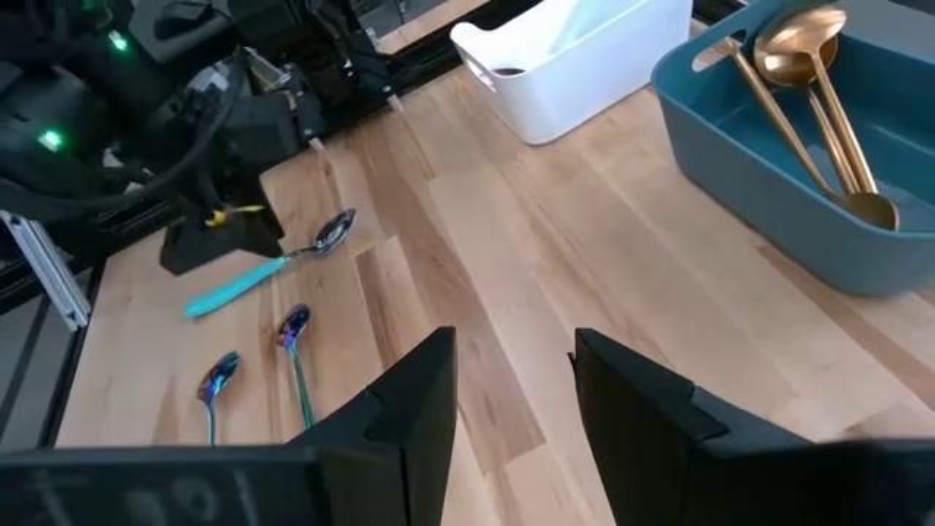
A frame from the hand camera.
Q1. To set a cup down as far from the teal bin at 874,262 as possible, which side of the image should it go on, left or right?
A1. left

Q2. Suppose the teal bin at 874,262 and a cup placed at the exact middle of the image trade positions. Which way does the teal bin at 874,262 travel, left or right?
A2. left

